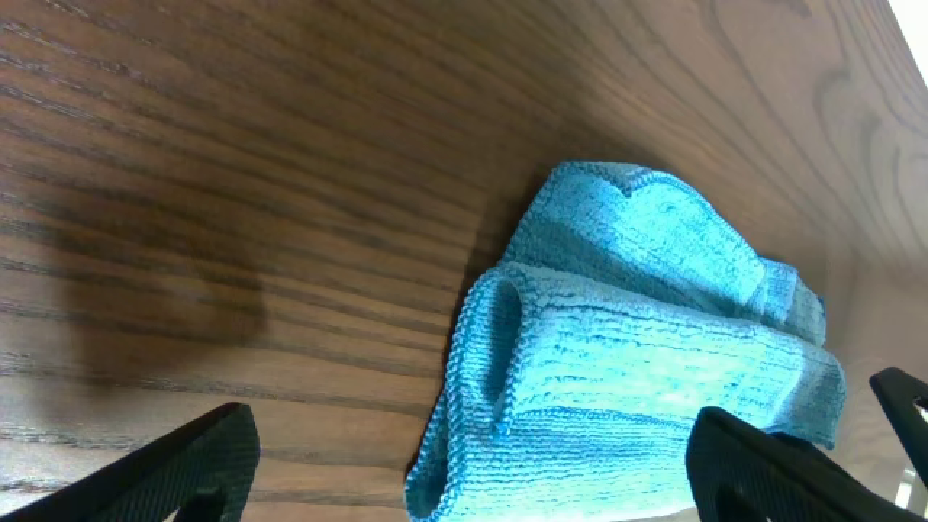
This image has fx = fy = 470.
> Should the end effector go left or right so it's aligned with the blue cloth @ (632, 324)?
right
> how far till the fingertips are even with the blue cloth @ (632, 324)
roughly 6 cm
